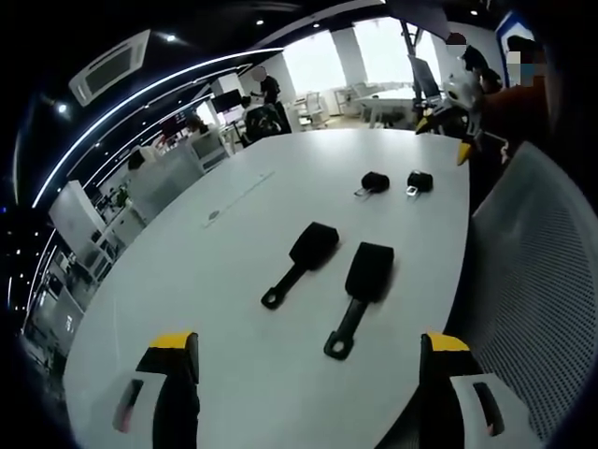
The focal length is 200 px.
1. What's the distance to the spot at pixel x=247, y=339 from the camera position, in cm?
The camera is 24.5 centimeters from the spot at pixel x=247, y=339.
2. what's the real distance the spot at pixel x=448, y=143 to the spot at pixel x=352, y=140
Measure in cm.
That's roughly 35.5 centimeters.
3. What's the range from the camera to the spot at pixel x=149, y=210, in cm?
Roughly 85.8 centimeters.
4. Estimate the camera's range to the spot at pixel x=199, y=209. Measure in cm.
63.2 centimeters, roughly.
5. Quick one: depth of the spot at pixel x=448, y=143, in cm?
Its depth is about 48.8 centimeters.
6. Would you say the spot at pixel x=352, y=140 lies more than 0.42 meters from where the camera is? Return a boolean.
True
